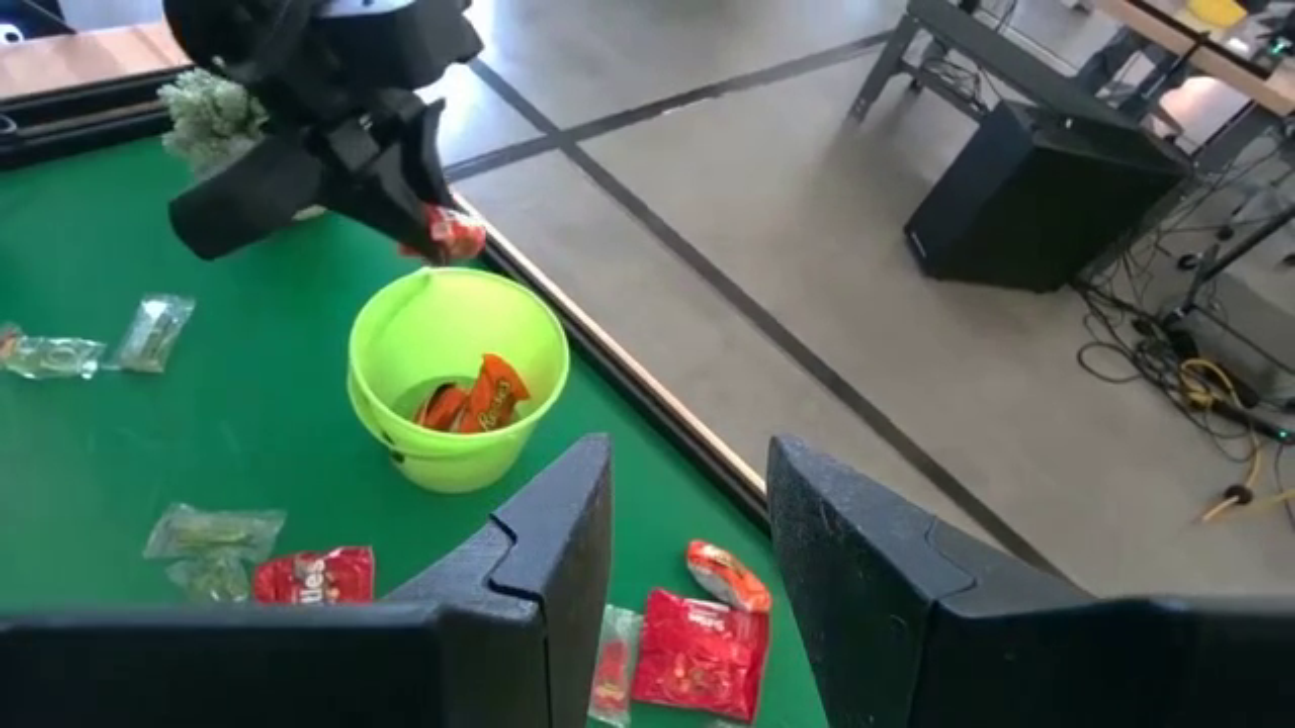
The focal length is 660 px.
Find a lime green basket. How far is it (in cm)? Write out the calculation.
Location: (452, 314)
Opposite edges: (391, 454), (509, 280)
Span in the image = √((509 − 391)² + (454 − 280)²) = 210 px
Real span ≈ 15.4 cm
Depth = focal length × real span / span in the image = 660 × 15.4 / 210 = 48.4 cm
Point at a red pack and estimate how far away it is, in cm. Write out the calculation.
Location: (703, 644)
Opposite edges: (640, 643), (763, 667)
Span in the image = √((763 − 640)² + (667 − 643)²) = 125 px
Real span ≈ 9.3 cm
Depth = focal length × real span / span in the image = 660 × 9.3 / 125 = 49.1 cm
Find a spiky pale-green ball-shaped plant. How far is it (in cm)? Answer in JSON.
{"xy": [217, 114], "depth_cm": 52.5}
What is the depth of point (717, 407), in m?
1.73
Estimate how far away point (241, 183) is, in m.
0.26
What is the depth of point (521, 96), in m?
2.35
